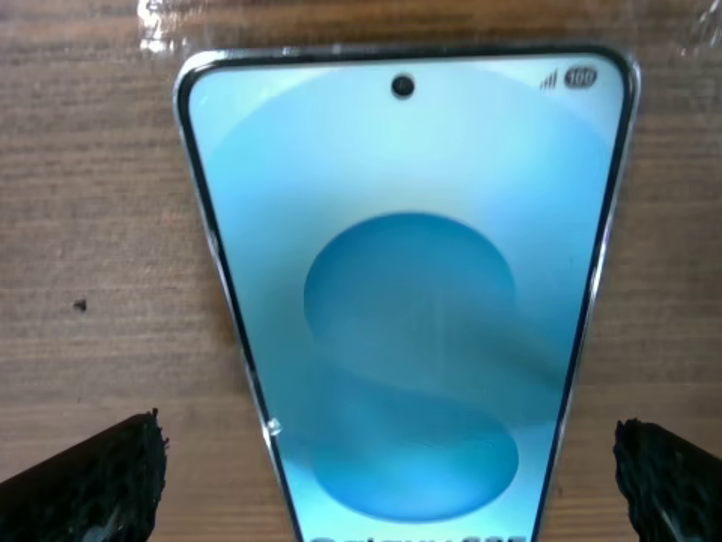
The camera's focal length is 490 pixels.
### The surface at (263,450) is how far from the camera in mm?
That's 133 mm.

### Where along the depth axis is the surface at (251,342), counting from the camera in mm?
Roughly 110 mm from the viewpoint.

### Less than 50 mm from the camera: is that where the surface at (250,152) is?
No.

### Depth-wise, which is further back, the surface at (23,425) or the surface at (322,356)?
The surface at (23,425) is farther.

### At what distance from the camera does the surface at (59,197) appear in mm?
Depth: 96 mm.

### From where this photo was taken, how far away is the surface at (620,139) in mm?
Depth: 83 mm.

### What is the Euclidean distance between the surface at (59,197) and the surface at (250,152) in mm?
My estimate is 39 mm.

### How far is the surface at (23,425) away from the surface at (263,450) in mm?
About 61 mm apart.

